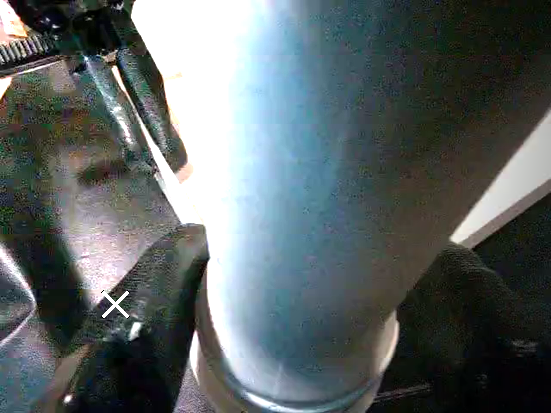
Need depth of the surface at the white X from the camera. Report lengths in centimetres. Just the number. 6.6
